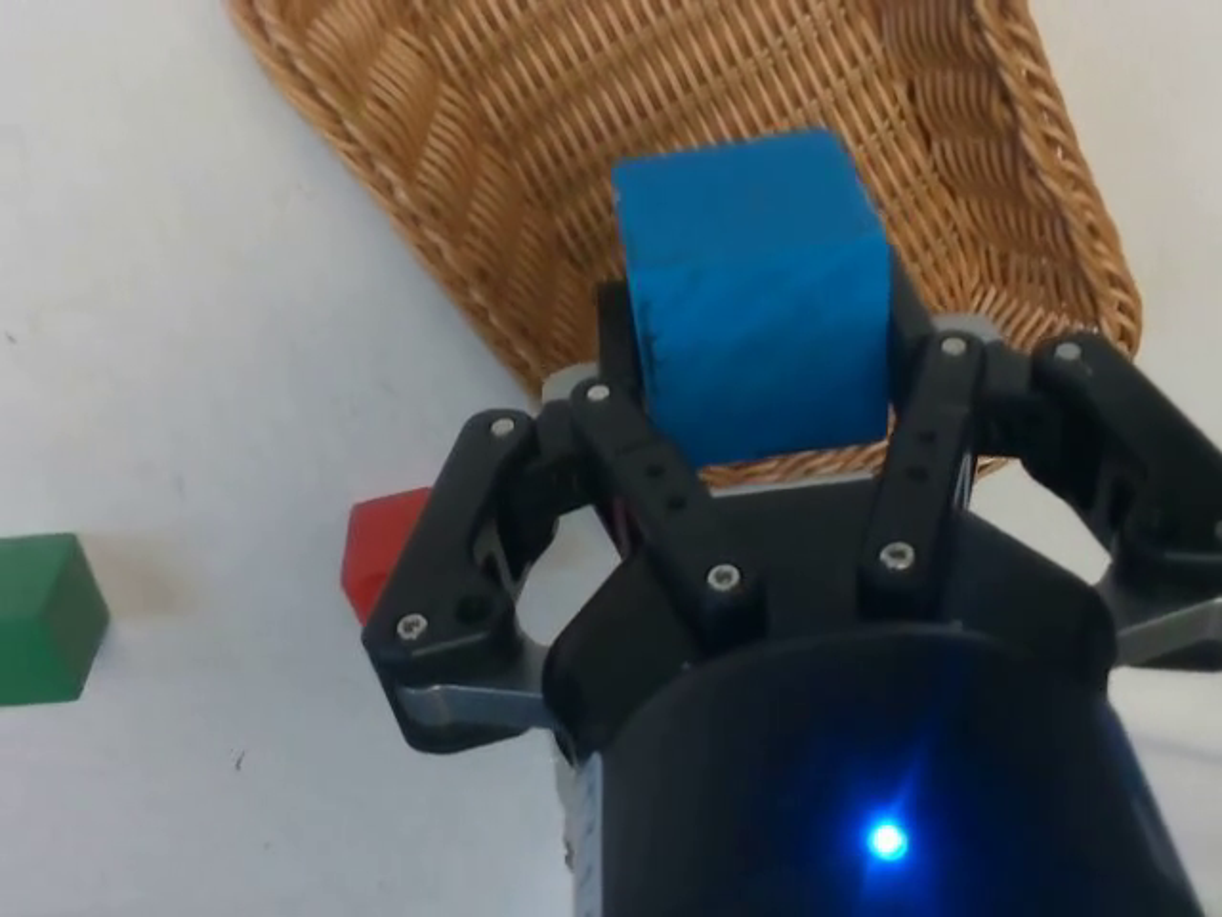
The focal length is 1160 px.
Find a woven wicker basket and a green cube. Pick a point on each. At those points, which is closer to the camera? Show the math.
Woven wicker basket: at (485, 115), depth ≈ 38.7 cm
Green cube: at (52, 610), depth ≈ 46.3 cm
Compare the depths: 38.7 < 46.3
Closer: woven wicker basket
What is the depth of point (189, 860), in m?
0.631
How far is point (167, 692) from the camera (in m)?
0.554
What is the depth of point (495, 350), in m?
0.380
